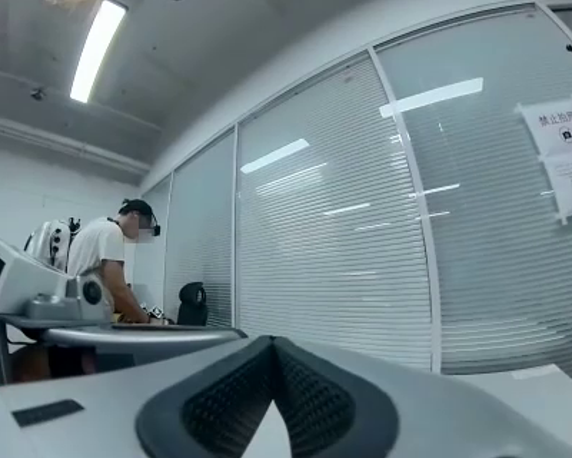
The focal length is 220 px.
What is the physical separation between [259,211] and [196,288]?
0.659 metres

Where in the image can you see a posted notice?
[571,165]

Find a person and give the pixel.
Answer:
[106, 254]

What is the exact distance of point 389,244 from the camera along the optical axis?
825mm

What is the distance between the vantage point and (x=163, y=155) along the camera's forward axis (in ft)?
8.057

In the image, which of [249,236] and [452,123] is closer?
[452,123]

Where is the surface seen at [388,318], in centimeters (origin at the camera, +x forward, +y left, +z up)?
(77.3, -40.6, -35.0)

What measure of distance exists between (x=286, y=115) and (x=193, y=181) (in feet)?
3.427

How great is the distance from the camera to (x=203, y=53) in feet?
6.445

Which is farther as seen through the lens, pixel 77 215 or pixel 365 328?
pixel 77 215

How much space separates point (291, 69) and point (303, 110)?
16.79 inches

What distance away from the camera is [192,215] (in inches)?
67.85

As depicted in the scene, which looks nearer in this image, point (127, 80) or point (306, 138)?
point (306, 138)

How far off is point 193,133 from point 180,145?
27.0cm

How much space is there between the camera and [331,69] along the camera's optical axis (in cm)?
111.8

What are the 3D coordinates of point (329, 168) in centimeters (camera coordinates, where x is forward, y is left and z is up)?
(104.5, -21.9, 30.3)

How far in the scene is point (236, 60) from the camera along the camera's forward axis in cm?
179.6

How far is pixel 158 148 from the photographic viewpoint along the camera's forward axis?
8.787 feet

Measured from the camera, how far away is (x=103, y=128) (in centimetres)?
243.8
